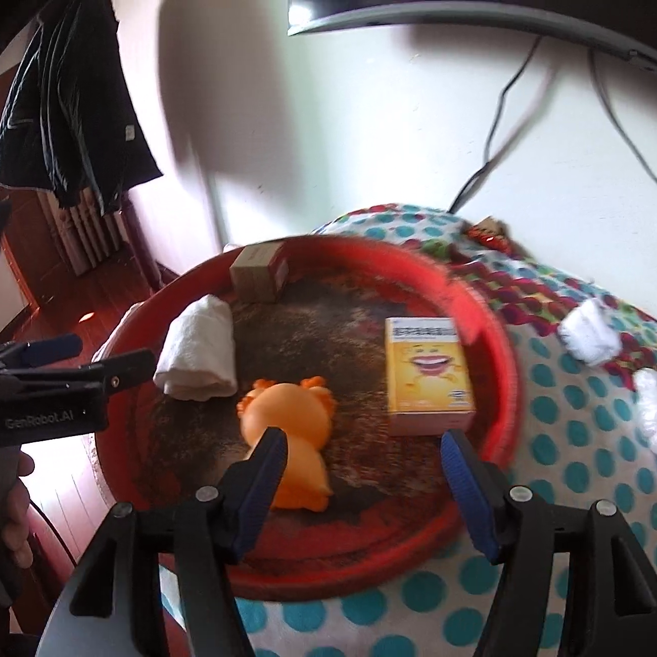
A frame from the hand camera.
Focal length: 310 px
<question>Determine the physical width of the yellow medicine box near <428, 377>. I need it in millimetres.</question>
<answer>That'd be about 54mm.</answer>
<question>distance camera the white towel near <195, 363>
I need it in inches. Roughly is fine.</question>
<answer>Close to 7in.</answer>
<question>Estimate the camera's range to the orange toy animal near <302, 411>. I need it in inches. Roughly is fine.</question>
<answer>7in, roughly.</answer>
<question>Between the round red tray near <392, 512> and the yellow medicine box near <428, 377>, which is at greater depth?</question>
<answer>I'd go with the yellow medicine box.</answer>
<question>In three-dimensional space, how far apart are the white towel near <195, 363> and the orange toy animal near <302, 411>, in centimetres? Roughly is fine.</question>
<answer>It comes to 9cm.</answer>
